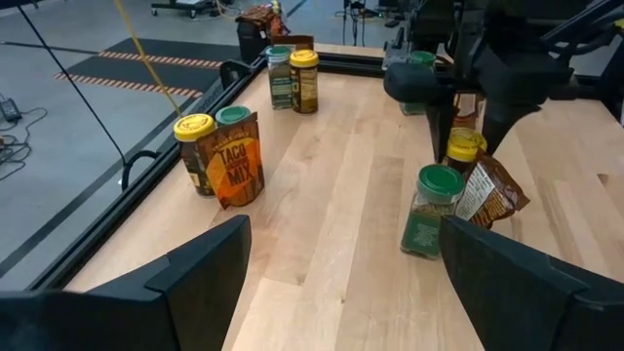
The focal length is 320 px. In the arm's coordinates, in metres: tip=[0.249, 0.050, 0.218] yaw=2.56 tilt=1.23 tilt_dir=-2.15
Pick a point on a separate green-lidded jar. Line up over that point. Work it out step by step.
Separate green-lidded jar: pixel (428, 211)
Spot straight below the gripper: below the picture
Gap right in the picture ≈ 0.102 m
Gap up in the picture ≈ 0.149 m
Picture right, in the arm's axes = (cos(yaw), sin(yaw)) = (cos(2.56), sin(2.56)) = (-0.836, 0.549)
Picture up, in the arm's axes = (-sin(yaw), cos(yaw)) = (-0.549, -0.836)
Move = gap right * picture right + gap up * picture up = 0.102 * (-0.836, 0.549) + 0.149 * (-0.549, -0.836) = (-0.167, -0.069) m
New position = tip + move = (0.249, 0.050) + (-0.167, -0.069) = (0.082, -0.019) m
Length of the move = sqrt((-0.167)^2 + (-0.069)^2) = 0.181 m
Lined up before moving (within 0.02 m)? 0.181 >= 0.02, so no
